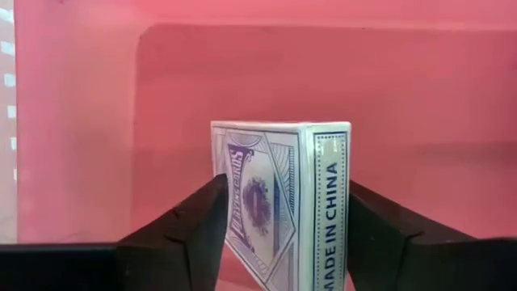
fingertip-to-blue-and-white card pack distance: 2.5 centimetres
